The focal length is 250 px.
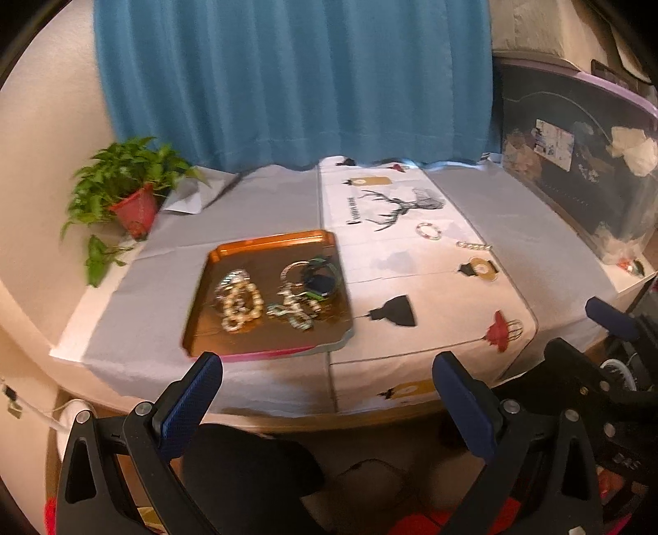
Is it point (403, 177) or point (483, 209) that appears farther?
point (403, 177)

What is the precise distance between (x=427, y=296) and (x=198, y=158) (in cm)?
73.4

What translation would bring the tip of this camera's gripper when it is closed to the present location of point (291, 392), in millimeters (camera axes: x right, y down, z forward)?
(-47, 114, 177)

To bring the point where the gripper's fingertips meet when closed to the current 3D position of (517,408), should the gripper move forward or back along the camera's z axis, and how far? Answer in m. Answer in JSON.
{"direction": "back", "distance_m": 0.070}

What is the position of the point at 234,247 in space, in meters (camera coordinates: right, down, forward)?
(-0.184, -0.064, 0.474)

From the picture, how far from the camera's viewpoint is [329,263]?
33.4 centimetres

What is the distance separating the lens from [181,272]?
1.483 feet

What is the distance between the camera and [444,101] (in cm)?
53.8

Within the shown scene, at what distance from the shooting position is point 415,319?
32.3 centimetres

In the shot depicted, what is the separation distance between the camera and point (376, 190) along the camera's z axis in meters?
0.601

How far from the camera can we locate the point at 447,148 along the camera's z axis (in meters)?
0.650

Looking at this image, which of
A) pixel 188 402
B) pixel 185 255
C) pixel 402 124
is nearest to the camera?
pixel 188 402

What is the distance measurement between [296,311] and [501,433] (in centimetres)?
30.8

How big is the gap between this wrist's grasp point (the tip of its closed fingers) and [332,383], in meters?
0.193

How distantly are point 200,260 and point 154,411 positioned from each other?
46.1cm

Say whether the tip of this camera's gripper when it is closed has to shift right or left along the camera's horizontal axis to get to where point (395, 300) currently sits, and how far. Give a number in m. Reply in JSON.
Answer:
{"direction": "right", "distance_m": 0.097}

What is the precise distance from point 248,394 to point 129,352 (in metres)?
0.229

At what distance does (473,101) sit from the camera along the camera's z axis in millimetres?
543

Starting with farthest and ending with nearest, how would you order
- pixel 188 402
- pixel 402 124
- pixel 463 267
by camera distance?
1. pixel 402 124
2. pixel 463 267
3. pixel 188 402

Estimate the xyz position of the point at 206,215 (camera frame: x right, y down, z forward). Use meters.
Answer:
(-0.329, -0.175, 0.618)

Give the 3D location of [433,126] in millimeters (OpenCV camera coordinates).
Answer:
(308, -442, 592)

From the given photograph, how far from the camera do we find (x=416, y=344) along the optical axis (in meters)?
0.295

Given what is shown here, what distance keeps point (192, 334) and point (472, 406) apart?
37.1 centimetres

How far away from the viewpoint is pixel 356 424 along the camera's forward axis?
0.603 m

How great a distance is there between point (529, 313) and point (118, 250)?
3.226 ft

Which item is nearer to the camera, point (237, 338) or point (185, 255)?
point (237, 338)
